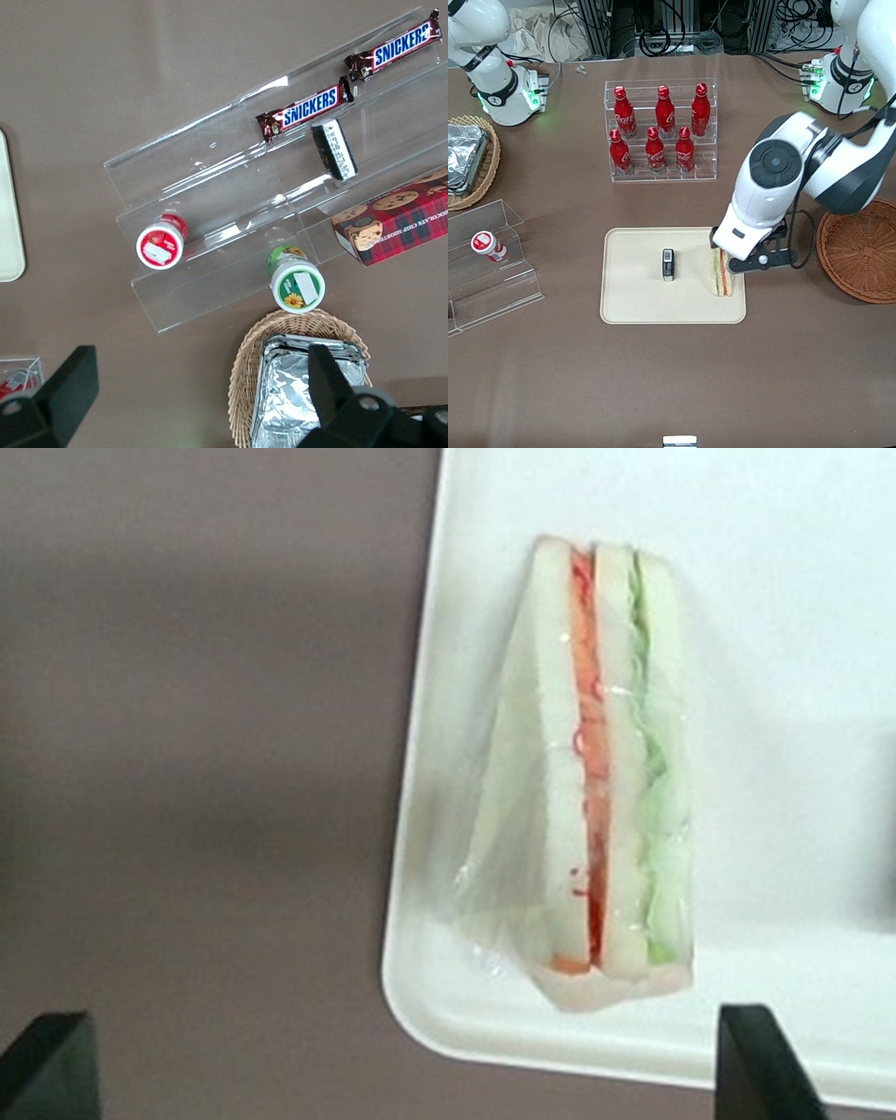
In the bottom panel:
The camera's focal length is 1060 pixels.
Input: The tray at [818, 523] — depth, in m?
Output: Somewhere near 0.344m.
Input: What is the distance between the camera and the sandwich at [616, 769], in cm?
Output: Somewhere near 30.8cm.
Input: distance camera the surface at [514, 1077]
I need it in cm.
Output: I'd estimate 41.4cm.
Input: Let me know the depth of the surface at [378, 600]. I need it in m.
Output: About 0.368m from the camera.
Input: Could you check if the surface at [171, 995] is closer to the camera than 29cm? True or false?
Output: False
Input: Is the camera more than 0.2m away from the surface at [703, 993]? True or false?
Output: True
